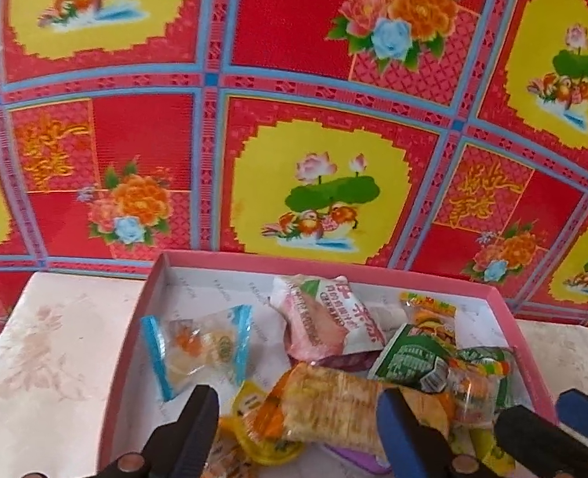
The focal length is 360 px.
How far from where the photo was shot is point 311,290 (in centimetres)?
23.0

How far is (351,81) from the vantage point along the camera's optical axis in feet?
0.604

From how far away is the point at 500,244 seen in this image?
254 millimetres

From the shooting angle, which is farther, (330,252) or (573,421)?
(330,252)

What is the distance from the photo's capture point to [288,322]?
8.42 inches

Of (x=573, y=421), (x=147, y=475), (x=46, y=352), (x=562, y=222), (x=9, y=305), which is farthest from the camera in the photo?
(x=9, y=305)

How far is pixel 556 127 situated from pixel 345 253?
0.186 meters

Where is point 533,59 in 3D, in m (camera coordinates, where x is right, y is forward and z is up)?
(0.146, 0.166, 0.121)

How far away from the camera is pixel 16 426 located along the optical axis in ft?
0.464

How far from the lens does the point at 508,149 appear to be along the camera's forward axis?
0.206 m

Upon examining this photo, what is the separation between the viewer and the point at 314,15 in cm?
16.1

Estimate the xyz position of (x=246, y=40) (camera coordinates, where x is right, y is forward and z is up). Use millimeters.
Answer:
(-25, 168, 107)

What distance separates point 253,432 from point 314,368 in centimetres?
4.7

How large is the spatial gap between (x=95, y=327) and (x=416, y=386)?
21.6cm

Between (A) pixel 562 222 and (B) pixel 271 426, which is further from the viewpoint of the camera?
(A) pixel 562 222

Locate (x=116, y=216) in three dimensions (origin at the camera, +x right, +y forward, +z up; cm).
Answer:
(-12.3, 22.7, 2.0)

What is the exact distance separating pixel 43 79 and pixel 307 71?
15.7 cm

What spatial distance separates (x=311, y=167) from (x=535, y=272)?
9.02 inches

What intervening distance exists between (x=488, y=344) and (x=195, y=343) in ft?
0.777

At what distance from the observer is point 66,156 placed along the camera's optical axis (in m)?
0.194

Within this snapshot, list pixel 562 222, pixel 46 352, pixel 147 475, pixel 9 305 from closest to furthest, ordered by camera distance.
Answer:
1. pixel 147 475
2. pixel 46 352
3. pixel 562 222
4. pixel 9 305

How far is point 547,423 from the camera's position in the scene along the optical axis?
89 mm

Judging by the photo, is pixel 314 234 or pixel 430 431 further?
pixel 314 234
